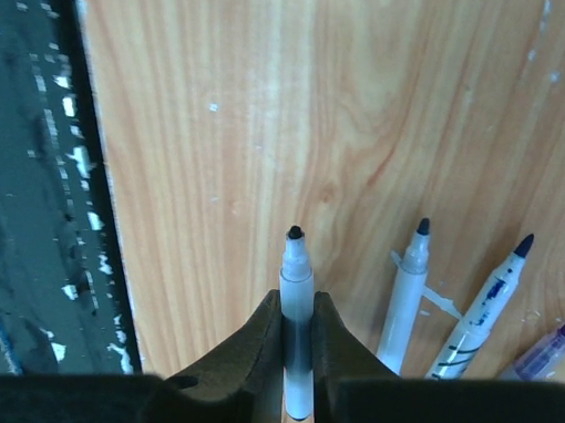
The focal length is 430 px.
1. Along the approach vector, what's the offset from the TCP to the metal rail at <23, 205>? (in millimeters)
32 millimeters
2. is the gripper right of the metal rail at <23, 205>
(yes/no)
Yes
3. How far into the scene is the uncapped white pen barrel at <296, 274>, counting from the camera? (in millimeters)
121 millimeters
